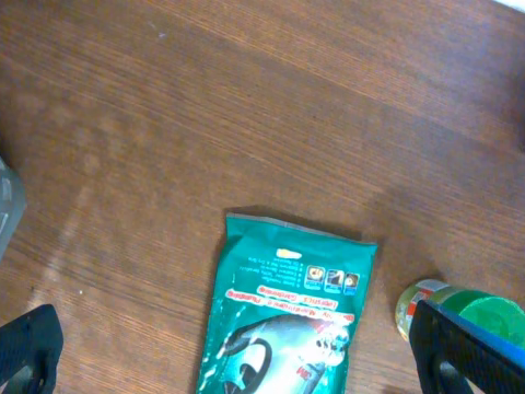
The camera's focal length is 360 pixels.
Question: Which side of the fingers is the green-lidded jar on, and how far over? A rough figure will do.
Answer: right 19 cm

Question: For alignment with the green packet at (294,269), would you move the gripper left or right?
Answer: right

Question: By how much should the gripper move forward to bring its tips level with the green packet? A rough figure will do.
Answer: 18 cm

Question: I need the approach-axis distance from the fingertips to the green-lidded jar. A rough figure will do.
Answer: 12 cm

